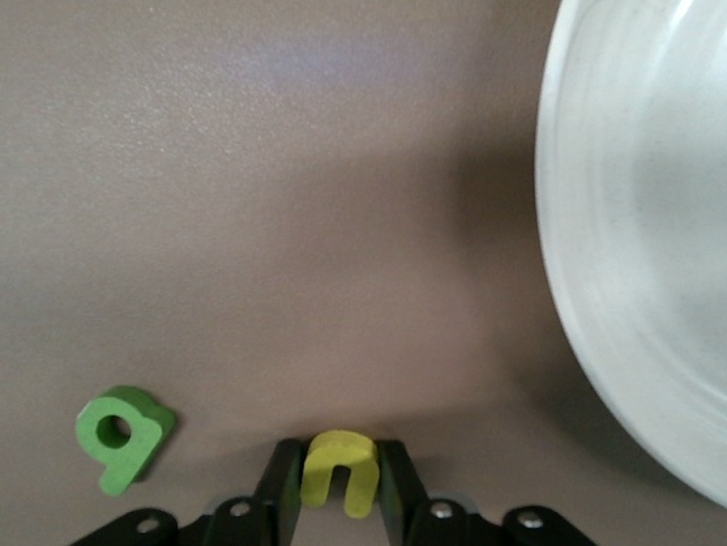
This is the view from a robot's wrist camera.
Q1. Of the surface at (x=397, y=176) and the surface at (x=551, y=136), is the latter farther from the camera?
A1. no

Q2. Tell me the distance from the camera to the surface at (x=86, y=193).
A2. Depth: 14.3cm.

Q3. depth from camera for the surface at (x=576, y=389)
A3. Approximately 14.1cm.

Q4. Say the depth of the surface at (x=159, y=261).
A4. 14.5cm.

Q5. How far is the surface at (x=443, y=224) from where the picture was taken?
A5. 13.4cm.

